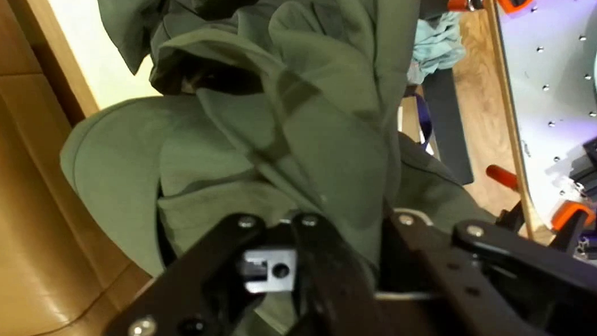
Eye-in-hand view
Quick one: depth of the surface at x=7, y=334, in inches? 36.9 in, roughly.
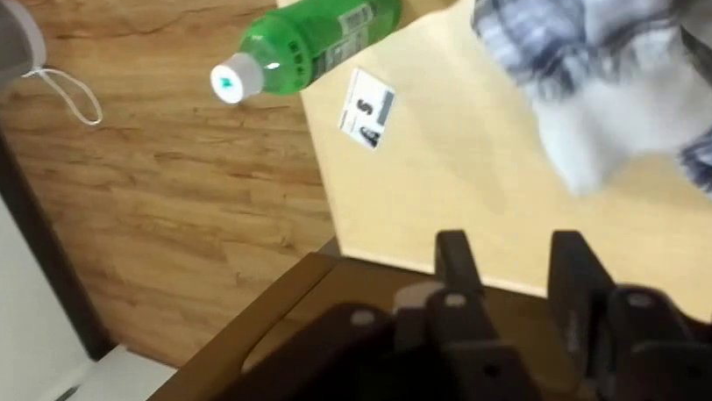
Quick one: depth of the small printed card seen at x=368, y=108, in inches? 27.5 in, roughly.
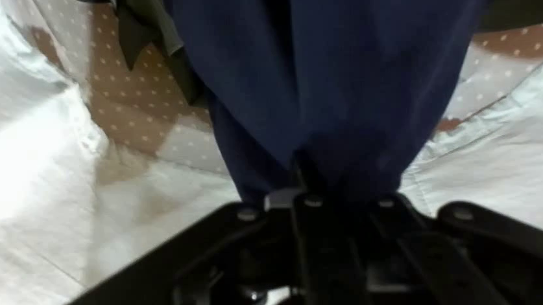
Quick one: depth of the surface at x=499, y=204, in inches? 12.3 in, roughly.
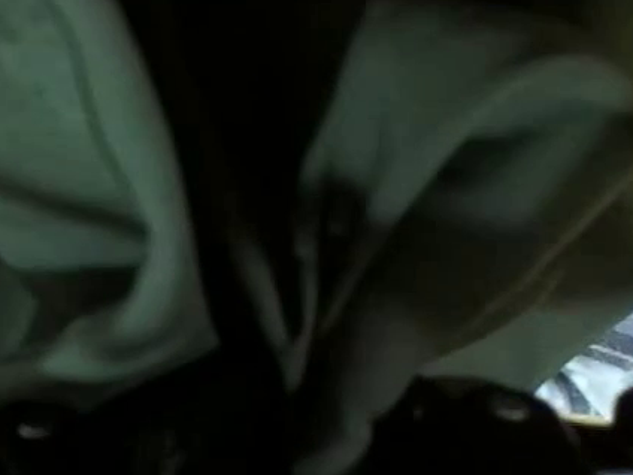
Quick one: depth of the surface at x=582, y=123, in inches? 6.0 in, roughly.
